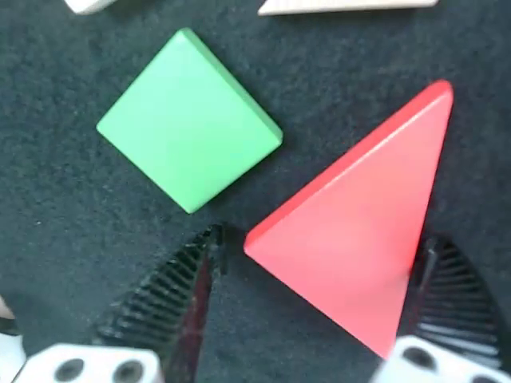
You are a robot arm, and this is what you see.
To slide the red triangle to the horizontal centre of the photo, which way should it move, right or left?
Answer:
left
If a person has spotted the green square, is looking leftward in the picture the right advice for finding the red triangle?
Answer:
no
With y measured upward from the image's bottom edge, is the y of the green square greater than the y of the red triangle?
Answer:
yes
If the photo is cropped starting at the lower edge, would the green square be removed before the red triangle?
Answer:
no
